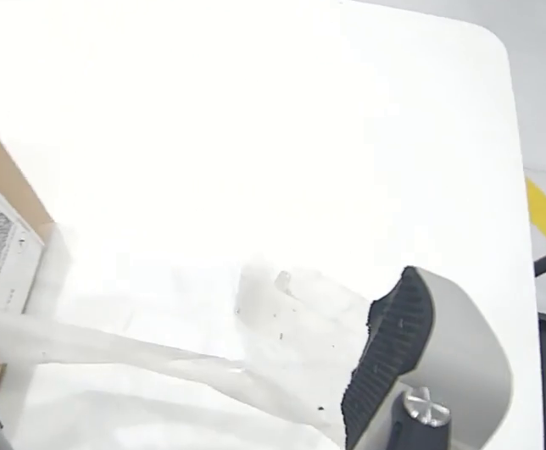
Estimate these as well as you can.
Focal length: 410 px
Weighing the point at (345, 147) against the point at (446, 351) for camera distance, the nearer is the point at (446, 351).
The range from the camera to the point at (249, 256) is two hundred seventy-two millimetres.
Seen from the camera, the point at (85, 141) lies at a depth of two hundred eighty-five millimetres.
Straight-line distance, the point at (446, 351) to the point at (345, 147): two hundred fifty-eight millimetres.
